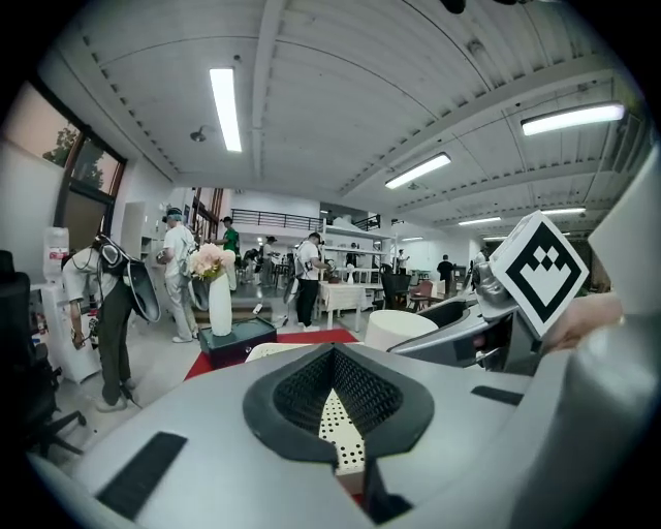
Along the camera's viewing axis, point [213, 163] is two hundred twenty-one centimetres out.
Looking at point [318, 341] and point [246, 139], what sits nearer the lens is point [318, 341].
Looking at point [359, 194] and point [283, 311], what sits nearer the lens is point [283, 311].
The camera sees point [364, 291] at a depth of two hundred thirty-six centimetres.
Point [294, 127] sits one hundred sixty-two centimetres from the camera.
